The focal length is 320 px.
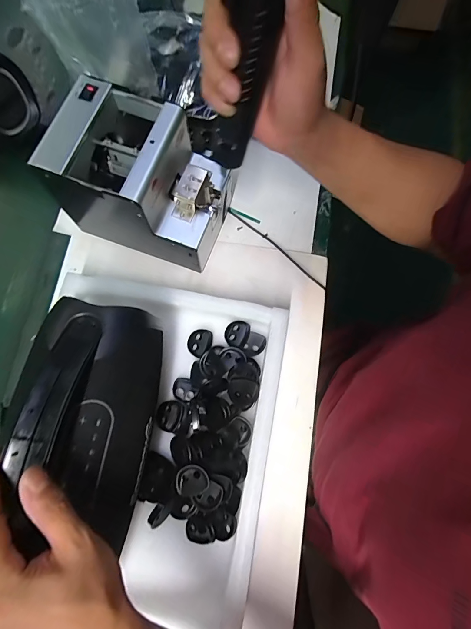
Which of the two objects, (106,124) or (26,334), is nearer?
(106,124)

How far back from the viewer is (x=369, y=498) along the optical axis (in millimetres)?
277

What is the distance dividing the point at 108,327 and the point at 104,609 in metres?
0.20

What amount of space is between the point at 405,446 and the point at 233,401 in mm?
184

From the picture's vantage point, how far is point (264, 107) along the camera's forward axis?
0.28 m

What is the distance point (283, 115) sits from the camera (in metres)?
0.26

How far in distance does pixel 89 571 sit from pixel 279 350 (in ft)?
0.86

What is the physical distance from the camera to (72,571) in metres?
0.21

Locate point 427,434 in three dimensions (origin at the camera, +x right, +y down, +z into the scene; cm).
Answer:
(13.5, 8.4, 22.5)

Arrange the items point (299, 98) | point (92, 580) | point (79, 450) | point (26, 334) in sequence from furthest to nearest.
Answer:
point (26, 334), point (79, 450), point (299, 98), point (92, 580)

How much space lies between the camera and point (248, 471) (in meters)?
0.35

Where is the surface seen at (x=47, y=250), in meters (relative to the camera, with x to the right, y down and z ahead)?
(-0.270, -0.091, 0.459)

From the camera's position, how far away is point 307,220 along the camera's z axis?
1.544 ft

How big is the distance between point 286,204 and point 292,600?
497 mm

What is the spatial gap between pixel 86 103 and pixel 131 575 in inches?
19.80

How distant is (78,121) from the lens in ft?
1.10

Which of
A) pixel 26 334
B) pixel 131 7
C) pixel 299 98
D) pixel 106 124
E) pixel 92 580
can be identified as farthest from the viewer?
pixel 26 334

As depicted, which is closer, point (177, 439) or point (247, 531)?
point (247, 531)

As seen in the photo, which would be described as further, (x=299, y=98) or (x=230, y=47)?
(x=299, y=98)

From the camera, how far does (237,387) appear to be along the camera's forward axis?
37.4cm

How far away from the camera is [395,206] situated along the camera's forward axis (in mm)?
335

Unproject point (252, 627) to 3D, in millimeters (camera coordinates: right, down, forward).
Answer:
(18, 331, 338)

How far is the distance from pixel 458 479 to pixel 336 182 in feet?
0.88
